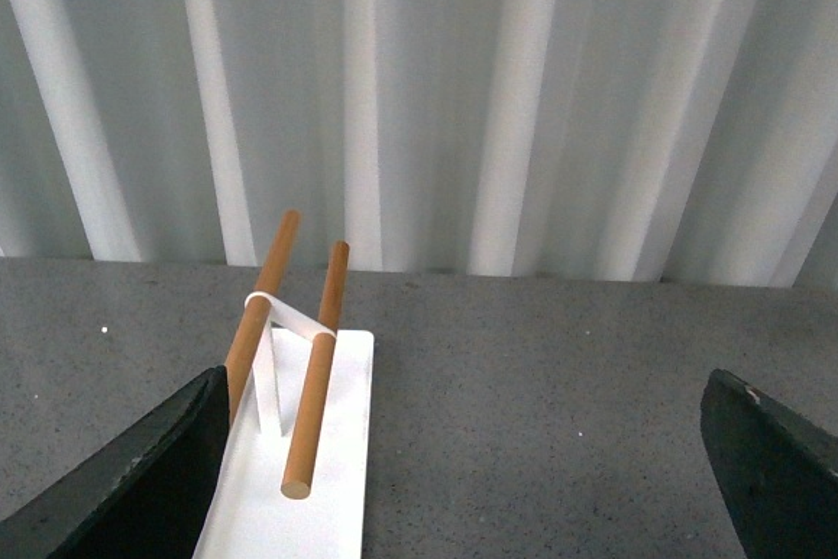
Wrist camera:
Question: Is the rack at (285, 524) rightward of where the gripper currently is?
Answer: Nope.

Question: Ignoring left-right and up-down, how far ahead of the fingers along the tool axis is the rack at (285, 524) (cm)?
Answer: The fingertips would come level with the rack at (285, 524) after a forward move of 17.6 centimeters.

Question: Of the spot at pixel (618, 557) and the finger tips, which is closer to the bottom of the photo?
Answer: The spot at pixel (618, 557) is nearer the bottom of the photo than the finger tips.

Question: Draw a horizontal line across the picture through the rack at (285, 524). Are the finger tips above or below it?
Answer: In the picture, the finger tips are above the rack at (285, 524).

